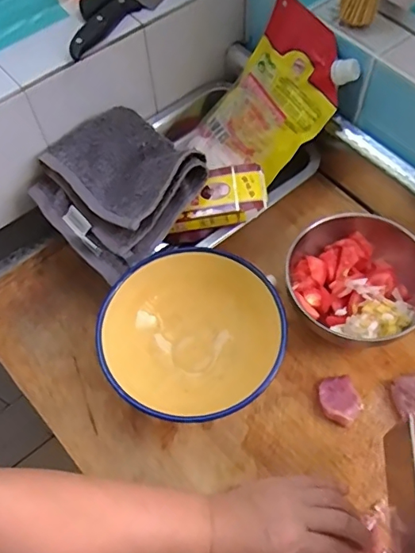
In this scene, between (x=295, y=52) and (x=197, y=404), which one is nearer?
(x=197, y=404)

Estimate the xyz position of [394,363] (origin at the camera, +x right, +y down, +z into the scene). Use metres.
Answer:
(0.198, 0.092, 0.524)

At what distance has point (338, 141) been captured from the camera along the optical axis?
2.019ft

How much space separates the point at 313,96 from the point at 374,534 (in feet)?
1.501

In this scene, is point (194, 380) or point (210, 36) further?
point (210, 36)

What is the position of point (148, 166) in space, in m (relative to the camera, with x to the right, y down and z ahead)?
(-0.064, -0.120, 0.565)

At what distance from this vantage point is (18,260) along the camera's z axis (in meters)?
0.629

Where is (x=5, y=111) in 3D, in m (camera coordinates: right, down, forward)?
(-0.199, -0.163, 0.516)

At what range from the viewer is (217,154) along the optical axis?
619mm

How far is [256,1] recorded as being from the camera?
0.612 metres

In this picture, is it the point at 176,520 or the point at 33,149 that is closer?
the point at 176,520

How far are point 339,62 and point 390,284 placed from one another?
0.239 meters

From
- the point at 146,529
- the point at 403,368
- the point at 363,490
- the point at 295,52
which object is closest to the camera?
the point at 146,529

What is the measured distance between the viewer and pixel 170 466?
486 millimetres

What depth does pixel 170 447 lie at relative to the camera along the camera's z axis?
49.3 centimetres

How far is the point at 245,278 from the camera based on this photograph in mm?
528

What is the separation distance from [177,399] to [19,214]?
29.9 centimetres

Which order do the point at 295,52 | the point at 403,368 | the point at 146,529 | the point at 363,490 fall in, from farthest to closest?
the point at 295,52, the point at 403,368, the point at 363,490, the point at 146,529

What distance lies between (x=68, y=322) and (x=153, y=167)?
7.70 inches

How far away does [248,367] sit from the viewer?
1.668ft

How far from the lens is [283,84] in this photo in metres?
0.603

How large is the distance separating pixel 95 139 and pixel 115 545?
1.339ft

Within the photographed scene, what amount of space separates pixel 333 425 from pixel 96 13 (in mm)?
489
